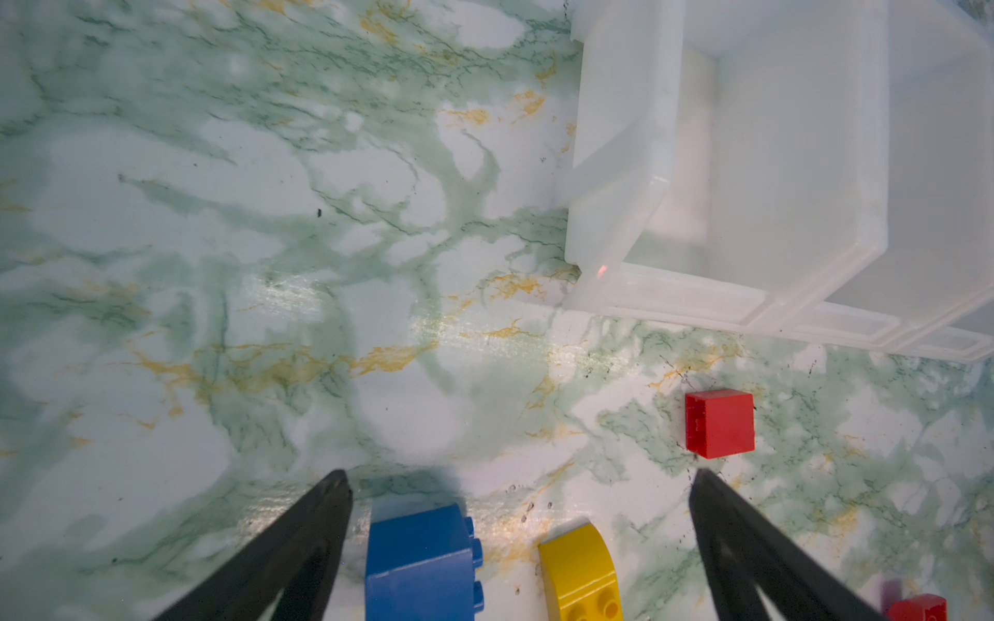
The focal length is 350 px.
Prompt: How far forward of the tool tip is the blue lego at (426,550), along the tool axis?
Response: Roughly 1.7 cm

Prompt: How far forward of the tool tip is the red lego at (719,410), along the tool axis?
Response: Roughly 9.0 cm

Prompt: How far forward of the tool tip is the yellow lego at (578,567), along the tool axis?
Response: Roughly 3.3 cm

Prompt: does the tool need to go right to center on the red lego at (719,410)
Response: Yes

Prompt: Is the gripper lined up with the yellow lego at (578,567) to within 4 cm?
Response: No

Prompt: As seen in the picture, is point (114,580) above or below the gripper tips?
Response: Below

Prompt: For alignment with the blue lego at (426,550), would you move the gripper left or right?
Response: Left

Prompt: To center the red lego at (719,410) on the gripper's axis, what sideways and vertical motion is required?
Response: 12.0 cm to the right, 6.4 cm down

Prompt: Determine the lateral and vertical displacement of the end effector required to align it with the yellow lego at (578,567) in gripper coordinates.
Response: 3.1 cm to the right, 10.2 cm down

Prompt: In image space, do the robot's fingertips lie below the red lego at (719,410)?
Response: Yes

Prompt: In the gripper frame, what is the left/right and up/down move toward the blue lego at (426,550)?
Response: 3.4 cm to the left, 5.8 cm down

